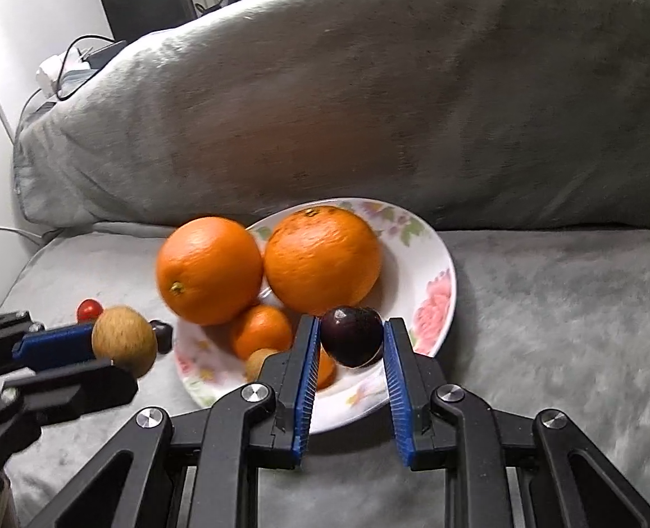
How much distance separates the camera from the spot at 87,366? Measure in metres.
0.094 meters
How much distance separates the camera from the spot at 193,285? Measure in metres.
0.173 meters
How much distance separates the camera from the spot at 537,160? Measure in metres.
0.187 meters
